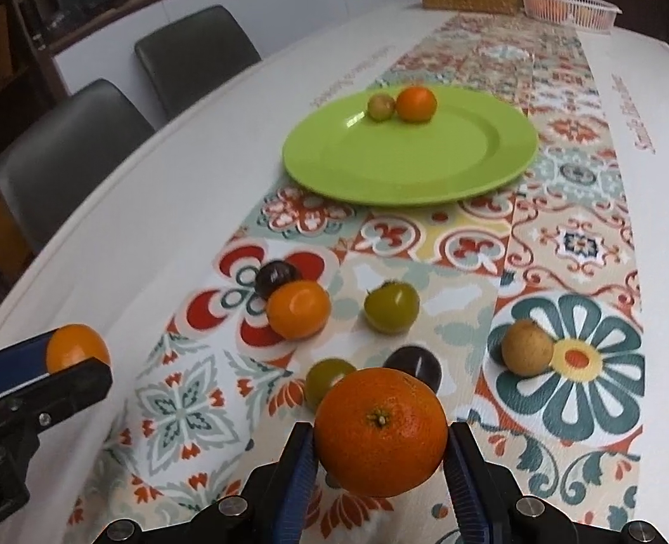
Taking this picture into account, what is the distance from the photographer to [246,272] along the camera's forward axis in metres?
0.266

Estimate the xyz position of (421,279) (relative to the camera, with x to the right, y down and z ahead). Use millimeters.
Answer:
(51, 4, 229)

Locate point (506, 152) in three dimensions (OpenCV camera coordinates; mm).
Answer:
(133, -100, 282)

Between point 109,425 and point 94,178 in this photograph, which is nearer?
point 109,425

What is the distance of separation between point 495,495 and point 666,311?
19.9cm

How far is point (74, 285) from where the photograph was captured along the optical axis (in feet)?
1.045

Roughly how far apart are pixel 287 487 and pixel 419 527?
9.4 cm

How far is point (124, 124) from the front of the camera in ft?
2.555

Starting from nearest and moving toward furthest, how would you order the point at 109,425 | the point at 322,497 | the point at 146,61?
the point at 322,497 < the point at 109,425 < the point at 146,61

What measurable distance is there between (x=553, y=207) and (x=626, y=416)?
16.1 cm

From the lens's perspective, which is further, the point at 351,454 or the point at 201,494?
the point at 201,494

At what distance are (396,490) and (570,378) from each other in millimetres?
121

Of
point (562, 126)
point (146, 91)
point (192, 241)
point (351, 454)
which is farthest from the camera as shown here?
point (146, 91)

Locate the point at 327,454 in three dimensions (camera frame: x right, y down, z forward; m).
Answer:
(-0.003, 0.050, 0.101)

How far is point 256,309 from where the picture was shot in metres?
0.241

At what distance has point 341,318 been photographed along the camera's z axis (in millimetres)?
221

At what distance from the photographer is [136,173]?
17.71 inches

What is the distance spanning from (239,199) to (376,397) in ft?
0.886

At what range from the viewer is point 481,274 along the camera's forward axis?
22.2 centimetres

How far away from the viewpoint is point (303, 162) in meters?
0.319

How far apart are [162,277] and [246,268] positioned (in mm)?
76

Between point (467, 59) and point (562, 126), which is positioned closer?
point (562, 126)

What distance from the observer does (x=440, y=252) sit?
0.240m
